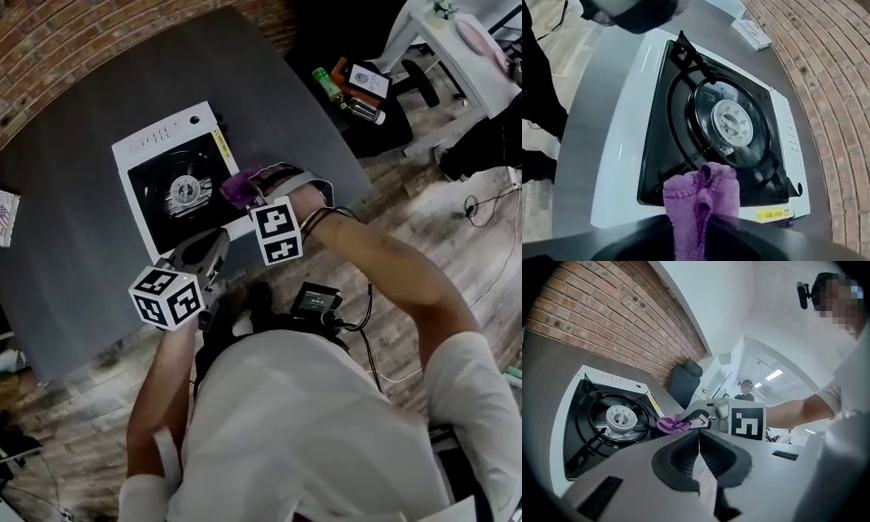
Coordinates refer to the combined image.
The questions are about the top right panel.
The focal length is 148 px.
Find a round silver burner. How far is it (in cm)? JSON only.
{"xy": [732, 121], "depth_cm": 19.7}
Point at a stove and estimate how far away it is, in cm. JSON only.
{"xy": [619, 150], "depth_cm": 11.5}
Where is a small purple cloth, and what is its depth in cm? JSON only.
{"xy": [698, 206], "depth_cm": 9.6}
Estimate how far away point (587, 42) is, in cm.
104.2
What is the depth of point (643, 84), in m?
0.145
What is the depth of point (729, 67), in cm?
23.4
